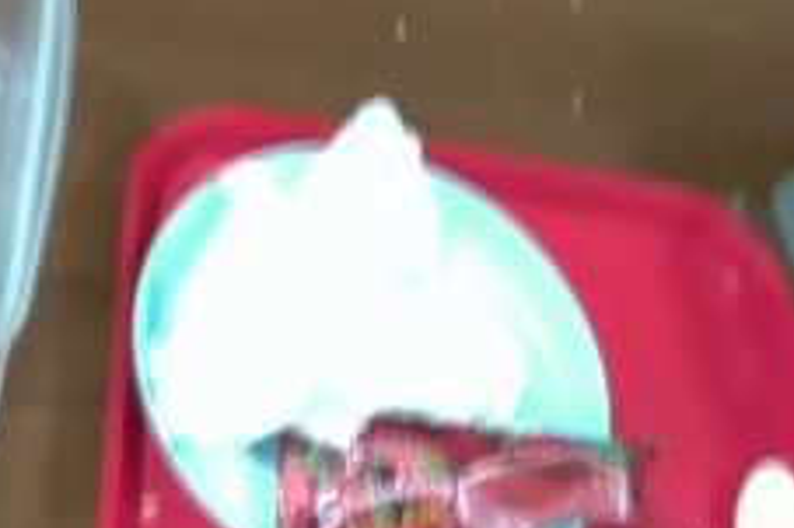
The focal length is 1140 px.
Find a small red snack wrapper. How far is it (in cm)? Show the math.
Position in the image: (438, 494)
Edge pixels: (281, 493), (634, 493)
Size in the image = 634 - 281 = 353 px
Actual size ~ 12.5 cm
Distance from the camera = focal length * actual size / size in the image = 1140 * 12.5 / 353 = 40.4 cm
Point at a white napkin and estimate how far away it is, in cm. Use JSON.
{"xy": [344, 309], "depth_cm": 44.4}
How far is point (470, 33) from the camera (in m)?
0.568
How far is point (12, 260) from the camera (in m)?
0.315
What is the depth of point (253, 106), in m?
0.502
